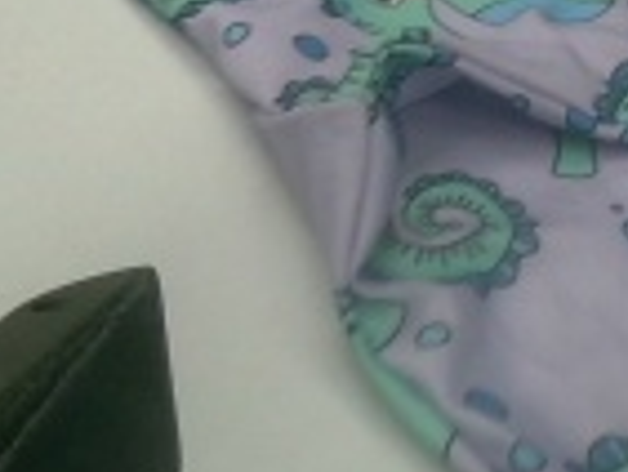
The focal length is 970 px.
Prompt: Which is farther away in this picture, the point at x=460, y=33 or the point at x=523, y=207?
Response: the point at x=460, y=33

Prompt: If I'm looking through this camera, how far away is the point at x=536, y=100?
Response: around 8.0 inches

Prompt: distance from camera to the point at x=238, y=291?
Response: around 7.4 inches

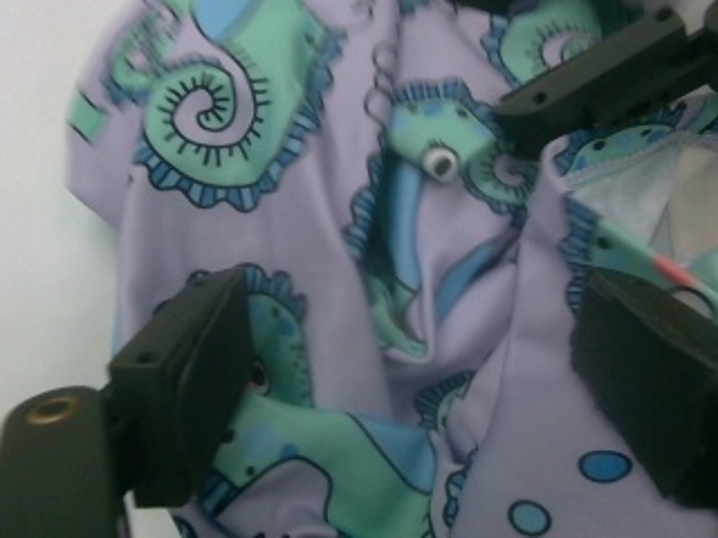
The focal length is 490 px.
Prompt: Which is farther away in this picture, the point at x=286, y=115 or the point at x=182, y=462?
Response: the point at x=286, y=115

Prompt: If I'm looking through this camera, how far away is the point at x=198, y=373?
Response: around 2.8 inches

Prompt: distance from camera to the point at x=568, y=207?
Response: around 3.6 inches

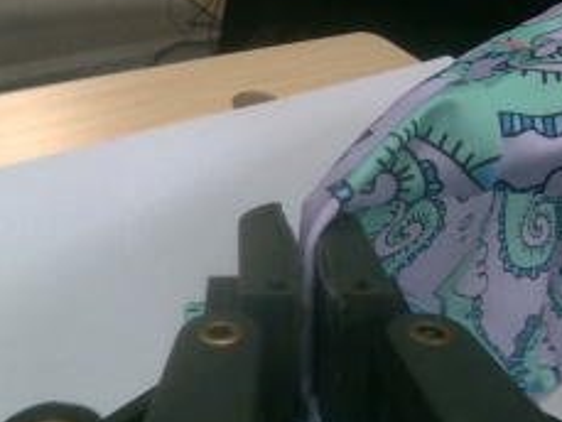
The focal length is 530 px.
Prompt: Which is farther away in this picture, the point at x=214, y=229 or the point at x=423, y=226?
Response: the point at x=214, y=229

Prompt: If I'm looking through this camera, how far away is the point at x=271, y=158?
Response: around 14.4 inches

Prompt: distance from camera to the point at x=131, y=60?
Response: around 68.0 inches

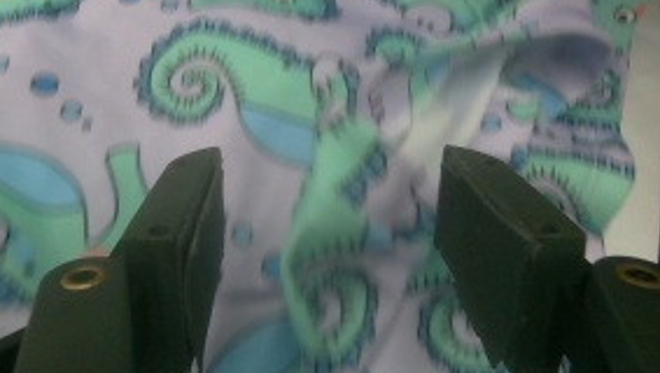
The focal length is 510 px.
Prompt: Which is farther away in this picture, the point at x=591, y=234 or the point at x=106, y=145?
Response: the point at x=591, y=234

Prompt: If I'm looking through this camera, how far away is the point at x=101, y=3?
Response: around 7.4 inches

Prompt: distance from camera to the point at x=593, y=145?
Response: around 7.7 inches

